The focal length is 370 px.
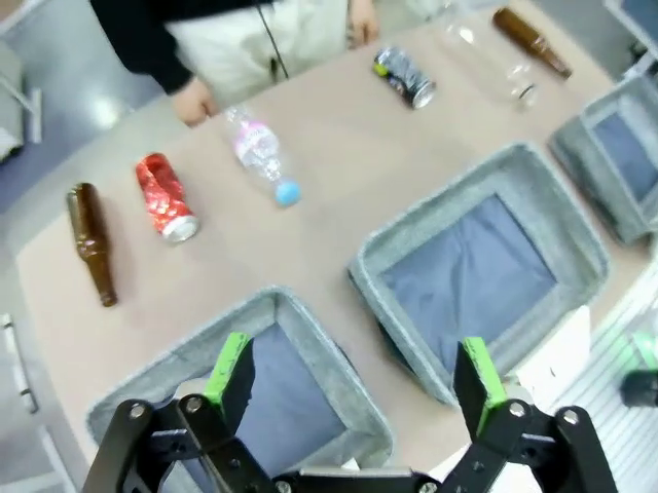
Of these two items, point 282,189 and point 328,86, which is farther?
point 328,86

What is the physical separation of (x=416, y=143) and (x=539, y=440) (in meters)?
0.502

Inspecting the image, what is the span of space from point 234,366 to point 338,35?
2.492 feet

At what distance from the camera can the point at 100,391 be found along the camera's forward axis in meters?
0.426

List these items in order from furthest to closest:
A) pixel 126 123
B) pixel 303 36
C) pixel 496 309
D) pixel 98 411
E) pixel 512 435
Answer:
pixel 126 123, pixel 303 36, pixel 496 309, pixel 98 411, pixel 512 435

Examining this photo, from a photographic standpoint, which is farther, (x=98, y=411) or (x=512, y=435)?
(x=98, y=411)

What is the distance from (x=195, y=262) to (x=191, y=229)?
45 millimetres

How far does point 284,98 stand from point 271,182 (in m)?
0.153

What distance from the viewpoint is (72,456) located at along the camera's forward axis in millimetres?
1194

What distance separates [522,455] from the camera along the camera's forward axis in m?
0.085

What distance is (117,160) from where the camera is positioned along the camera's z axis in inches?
63.82

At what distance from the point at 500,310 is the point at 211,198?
0.424 m

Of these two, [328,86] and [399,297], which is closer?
[399,297]

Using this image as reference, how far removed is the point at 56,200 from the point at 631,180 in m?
2.222

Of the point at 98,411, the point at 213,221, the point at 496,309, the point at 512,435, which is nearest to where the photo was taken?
the point at 512,435

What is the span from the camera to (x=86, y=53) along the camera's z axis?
186.1 centimetres

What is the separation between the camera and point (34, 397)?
1.247 metres

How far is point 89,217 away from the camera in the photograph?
0.459 metres

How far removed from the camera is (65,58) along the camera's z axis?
1.854 meters

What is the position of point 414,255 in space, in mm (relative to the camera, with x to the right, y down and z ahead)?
(110, 4, 470)

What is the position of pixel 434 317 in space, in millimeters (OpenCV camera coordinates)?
(131, 82, 448)

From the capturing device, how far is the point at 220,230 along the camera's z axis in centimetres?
49.3

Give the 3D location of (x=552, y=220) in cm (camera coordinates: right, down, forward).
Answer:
(30.9, -4.4, 45.0)
